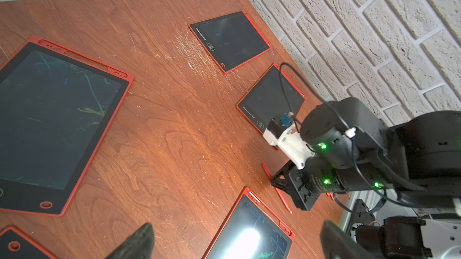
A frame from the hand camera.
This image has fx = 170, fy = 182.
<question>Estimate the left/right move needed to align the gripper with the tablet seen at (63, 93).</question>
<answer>Estimate: 26.5 centimeters to the left.</answer>
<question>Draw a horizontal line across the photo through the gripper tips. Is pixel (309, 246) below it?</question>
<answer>Yes.</answer>
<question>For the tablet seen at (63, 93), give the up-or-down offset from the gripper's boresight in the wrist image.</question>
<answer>You need 1.9 centimeters up.</answer>
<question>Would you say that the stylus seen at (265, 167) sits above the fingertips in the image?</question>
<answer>Yes.</answer>
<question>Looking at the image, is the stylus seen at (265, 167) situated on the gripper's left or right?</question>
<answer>Right, judging by the image.</answer>
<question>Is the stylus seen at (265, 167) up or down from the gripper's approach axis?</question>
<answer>Go down.</answer>
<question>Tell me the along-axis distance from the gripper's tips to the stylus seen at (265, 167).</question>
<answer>23.6 centimeters.</answer>
